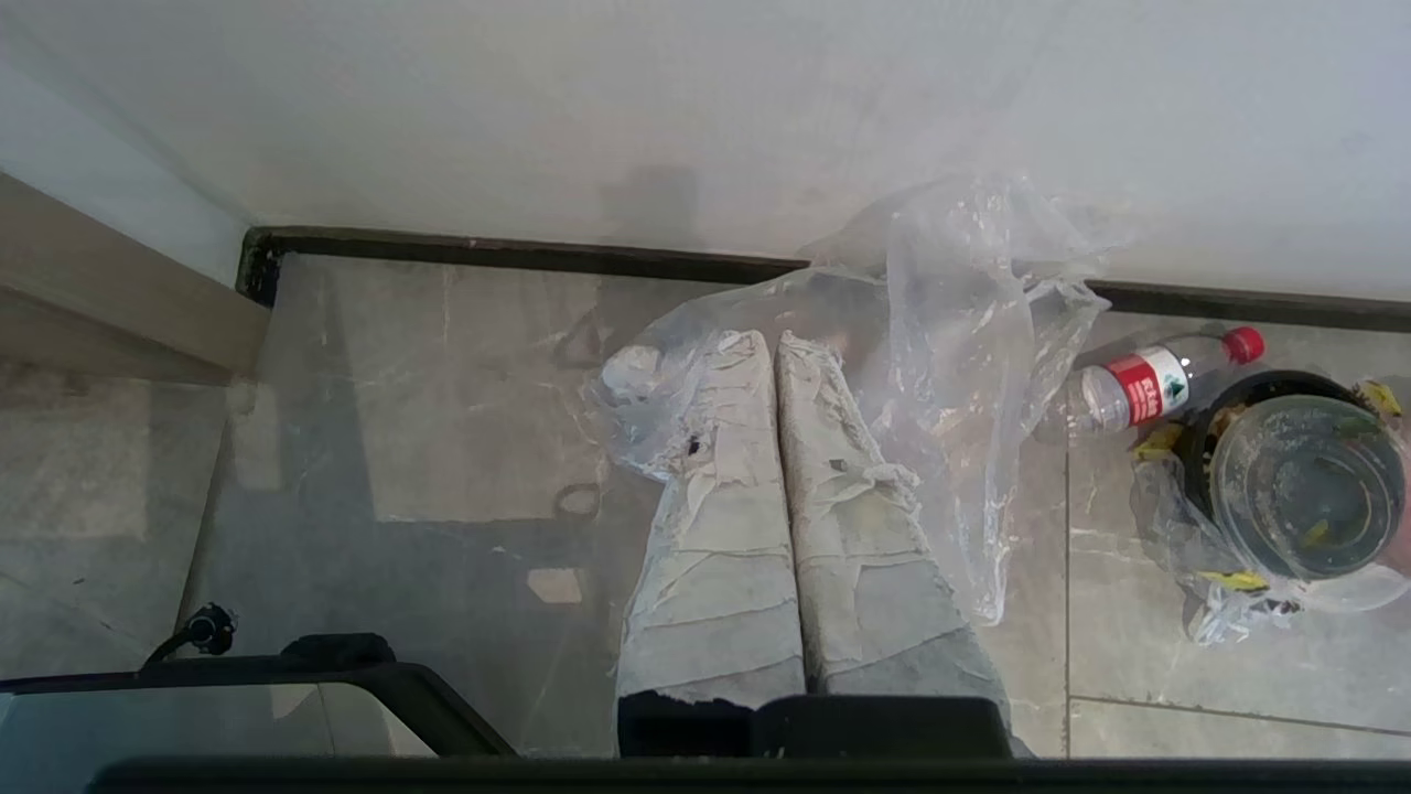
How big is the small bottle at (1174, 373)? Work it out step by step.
True size ≈ 18.1 cm
Endpoints: (1069, 411), (1263, 342)
Size in the image = √((1263 − 1069)² + (411 − 342)²) = 206 px
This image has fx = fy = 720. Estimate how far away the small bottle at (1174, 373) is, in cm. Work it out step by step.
Depth = focal length × true size ÷ size in the image = 720 × 18.1 ÷ 206 = 63.3 cm
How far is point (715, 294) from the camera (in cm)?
71.5
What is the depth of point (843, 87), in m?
0.427
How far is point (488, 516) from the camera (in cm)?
67.9
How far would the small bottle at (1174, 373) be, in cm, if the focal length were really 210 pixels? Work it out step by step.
Depth = focal length × true size ÷ size in the image = 210 × 18.1 ÷ 206 = 18.5 cm
